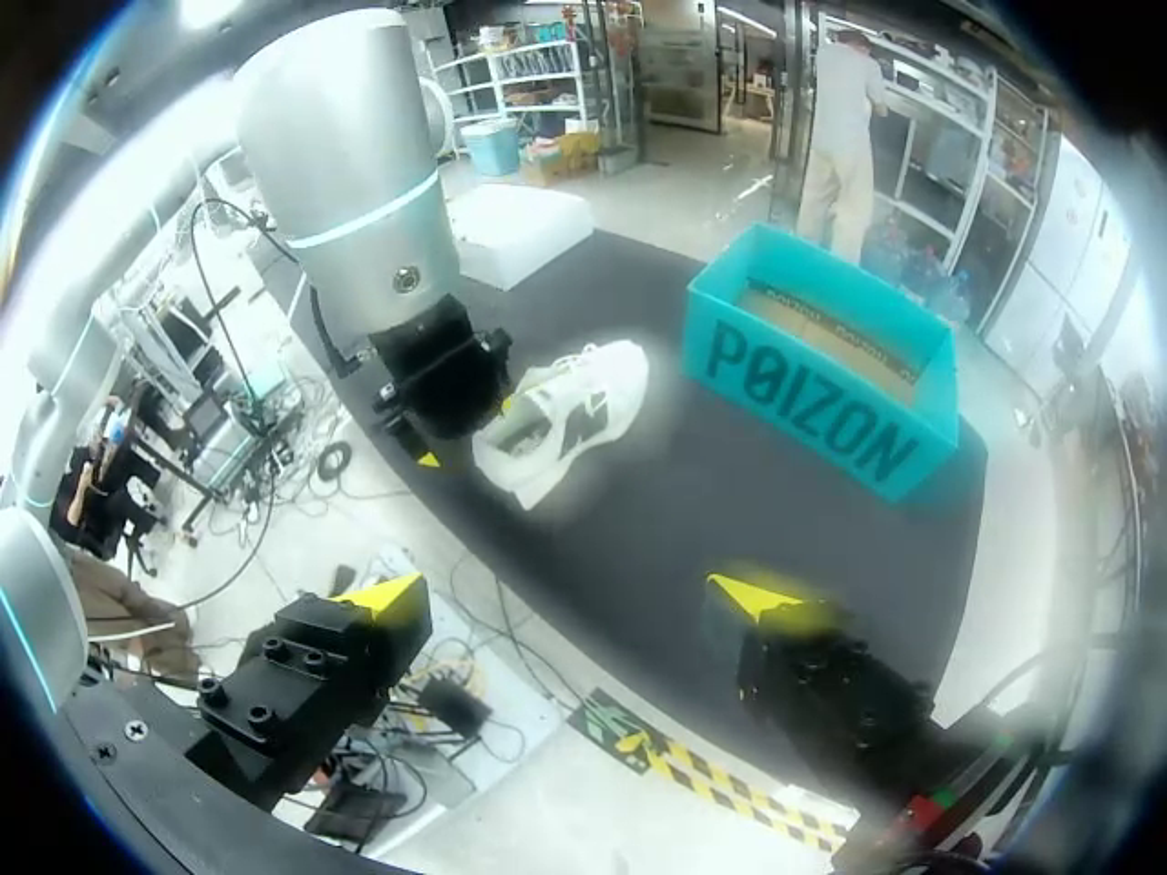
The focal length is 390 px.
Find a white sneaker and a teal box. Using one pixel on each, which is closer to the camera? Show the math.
White sneaker: pixel (577, 405), depth ~ 44.9 cm
Teal box: pixel (877, 436), depth ~ 36.5 cm
Depths: 36.5 < 44.9
Closer: teal box
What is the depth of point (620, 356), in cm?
51.8
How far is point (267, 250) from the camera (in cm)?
141.3
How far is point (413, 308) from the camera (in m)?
0.205
